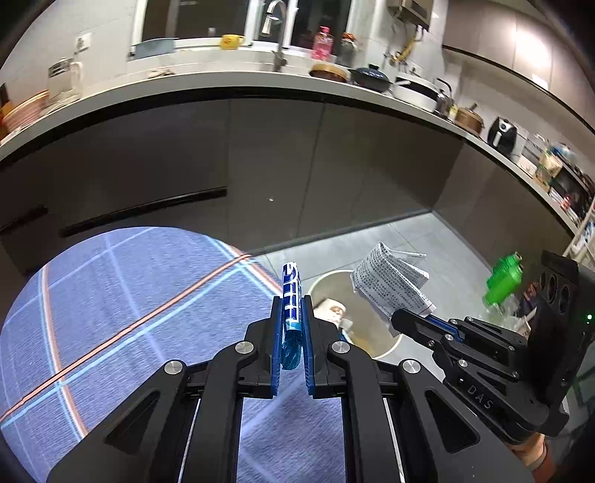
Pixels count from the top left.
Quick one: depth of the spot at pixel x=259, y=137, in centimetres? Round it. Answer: 68 centimetres
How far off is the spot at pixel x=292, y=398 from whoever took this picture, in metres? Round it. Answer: 0.19 metres
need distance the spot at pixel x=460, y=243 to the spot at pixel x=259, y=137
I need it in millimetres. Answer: 1712 millimetres
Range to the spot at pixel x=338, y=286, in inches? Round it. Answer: 19 inches
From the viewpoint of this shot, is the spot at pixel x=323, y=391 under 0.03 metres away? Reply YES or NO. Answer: NO
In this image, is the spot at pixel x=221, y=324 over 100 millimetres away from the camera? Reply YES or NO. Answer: YES
